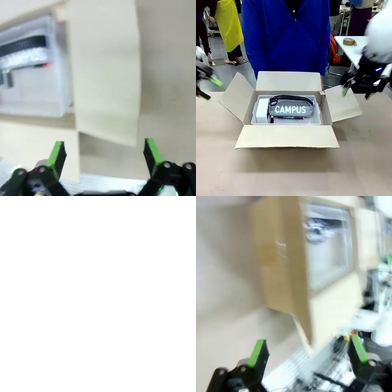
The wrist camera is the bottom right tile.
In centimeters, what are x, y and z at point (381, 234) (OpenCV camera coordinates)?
(99.2, -68.6, 138.5)

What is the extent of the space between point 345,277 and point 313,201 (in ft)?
0.873

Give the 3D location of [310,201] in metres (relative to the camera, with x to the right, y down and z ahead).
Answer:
(0.041, -0.241, 0.335)

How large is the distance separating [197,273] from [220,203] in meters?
0.154

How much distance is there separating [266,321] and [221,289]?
0.509 ft

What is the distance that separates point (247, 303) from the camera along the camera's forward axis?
342 mm

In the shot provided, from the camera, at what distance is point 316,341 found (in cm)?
37.4

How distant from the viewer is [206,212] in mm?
230

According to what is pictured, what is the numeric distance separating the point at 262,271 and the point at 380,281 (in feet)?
5.900

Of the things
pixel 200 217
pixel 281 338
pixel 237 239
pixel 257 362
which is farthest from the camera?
pixel 281 338

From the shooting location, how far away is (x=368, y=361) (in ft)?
0.300

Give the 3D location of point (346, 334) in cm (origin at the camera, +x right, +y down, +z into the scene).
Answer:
(38.6, 29.3, 100.8)

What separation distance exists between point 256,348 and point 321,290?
306mm

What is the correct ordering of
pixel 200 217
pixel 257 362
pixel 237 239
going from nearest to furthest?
1. pixel 257 362
2. pixel 200 217
3. pixel 237 239

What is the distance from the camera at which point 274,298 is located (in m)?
0.344

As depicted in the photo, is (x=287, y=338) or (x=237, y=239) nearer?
(x=237, y=239)

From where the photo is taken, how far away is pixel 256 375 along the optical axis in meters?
0.091

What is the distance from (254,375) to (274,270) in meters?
0.244

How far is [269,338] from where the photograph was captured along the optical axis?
1.335 ft

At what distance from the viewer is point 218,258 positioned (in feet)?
0.895

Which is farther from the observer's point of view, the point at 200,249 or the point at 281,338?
the point at 281,338

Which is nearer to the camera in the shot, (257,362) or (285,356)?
(257,362)

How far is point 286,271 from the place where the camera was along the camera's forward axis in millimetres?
287
